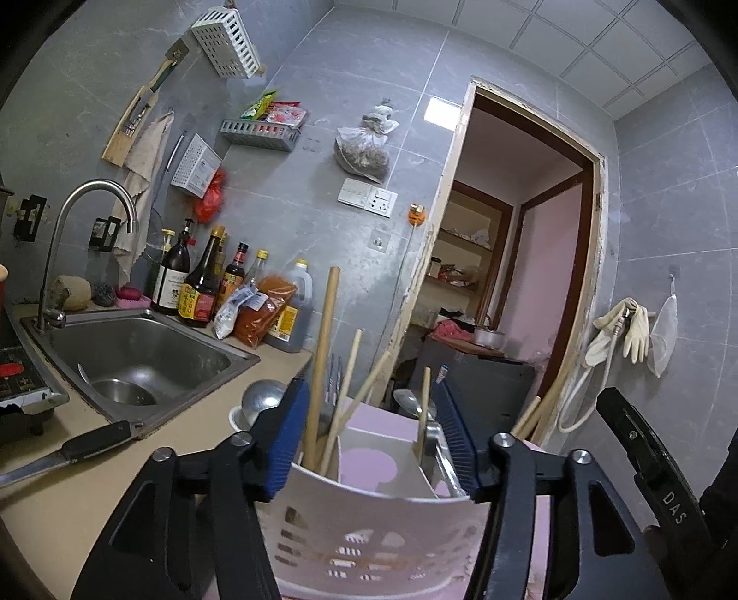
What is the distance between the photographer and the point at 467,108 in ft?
2.75

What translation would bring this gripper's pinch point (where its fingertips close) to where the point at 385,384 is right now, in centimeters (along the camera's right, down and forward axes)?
(4.7, 19.5, 74.0)

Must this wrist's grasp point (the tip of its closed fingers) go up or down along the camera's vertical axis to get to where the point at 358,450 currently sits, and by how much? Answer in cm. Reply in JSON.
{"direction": "down", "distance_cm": 6.5}

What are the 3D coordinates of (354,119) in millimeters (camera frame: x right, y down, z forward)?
(-54, -658, 811)

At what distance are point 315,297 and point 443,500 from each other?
753mm

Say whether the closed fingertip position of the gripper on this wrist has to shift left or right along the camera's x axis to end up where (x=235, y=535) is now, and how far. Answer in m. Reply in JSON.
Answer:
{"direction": "left", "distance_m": 0.029}

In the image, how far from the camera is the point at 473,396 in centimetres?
125.2

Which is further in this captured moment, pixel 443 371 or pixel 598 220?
pixel 443 371

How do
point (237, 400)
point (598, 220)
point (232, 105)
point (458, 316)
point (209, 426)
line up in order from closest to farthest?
point (209, 426), point (237, 400), point (232, 105), point (598, 220), point (458, 316)

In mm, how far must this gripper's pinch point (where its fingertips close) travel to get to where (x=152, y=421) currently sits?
272

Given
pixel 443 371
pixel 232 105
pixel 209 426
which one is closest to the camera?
pixel 209 426

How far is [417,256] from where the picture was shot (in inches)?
33.41

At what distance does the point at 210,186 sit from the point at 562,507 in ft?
3.17

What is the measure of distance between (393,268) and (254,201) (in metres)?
0.50

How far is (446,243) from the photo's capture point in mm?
2217

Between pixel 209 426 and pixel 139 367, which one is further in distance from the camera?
pixel 139 367

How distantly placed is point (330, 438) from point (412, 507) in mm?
76

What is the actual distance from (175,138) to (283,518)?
0.85 meters

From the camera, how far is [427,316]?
2144 millimetres

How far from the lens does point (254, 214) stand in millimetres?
813

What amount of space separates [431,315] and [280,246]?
5.021 ft

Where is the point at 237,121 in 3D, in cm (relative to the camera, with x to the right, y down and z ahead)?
(-42.9, -61.2, 68.4)

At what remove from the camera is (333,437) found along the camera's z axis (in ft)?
0.57

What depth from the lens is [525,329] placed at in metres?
1.57

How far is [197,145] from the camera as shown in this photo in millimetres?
587

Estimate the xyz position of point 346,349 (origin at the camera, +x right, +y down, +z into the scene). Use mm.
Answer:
(-72, 115, 849)

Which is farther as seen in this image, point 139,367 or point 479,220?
point 479,220
